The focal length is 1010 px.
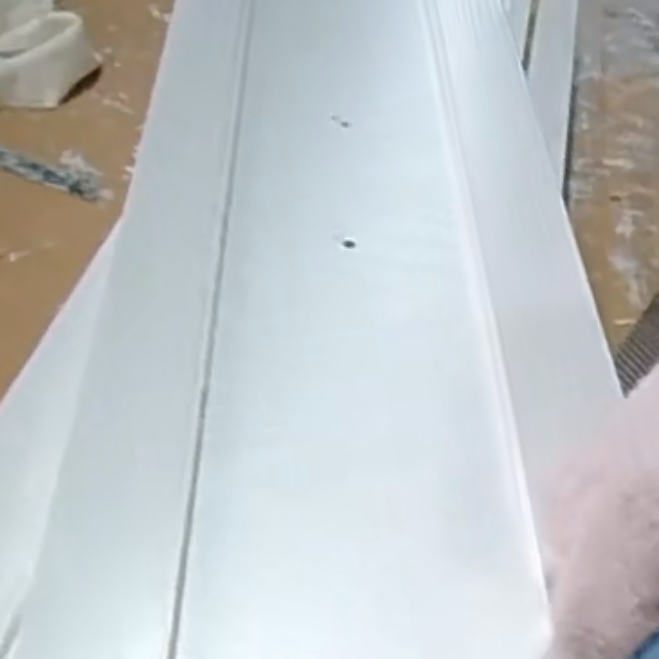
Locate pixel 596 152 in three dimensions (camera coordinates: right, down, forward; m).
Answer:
(0.155, -0.102, 0.602)

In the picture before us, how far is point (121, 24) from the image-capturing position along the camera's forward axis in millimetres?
708

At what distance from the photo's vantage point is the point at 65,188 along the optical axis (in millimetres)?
552

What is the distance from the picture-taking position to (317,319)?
44.3 centimetres

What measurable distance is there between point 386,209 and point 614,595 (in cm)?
31.6

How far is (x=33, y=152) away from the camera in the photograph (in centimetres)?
57.9

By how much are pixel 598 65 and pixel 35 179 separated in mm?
377

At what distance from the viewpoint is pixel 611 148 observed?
1.991ft

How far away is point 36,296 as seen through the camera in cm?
48.2

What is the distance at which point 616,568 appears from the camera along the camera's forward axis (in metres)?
0.204

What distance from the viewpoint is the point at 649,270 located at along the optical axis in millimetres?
518

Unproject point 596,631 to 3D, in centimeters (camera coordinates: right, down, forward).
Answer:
(5.8, 6.5, 21.3)

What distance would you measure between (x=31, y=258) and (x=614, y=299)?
28.6 centimetres

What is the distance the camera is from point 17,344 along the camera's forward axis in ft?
1.497

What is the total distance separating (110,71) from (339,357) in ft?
1.043

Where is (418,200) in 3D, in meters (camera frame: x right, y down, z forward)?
(0.044, -0.063, 0.514)
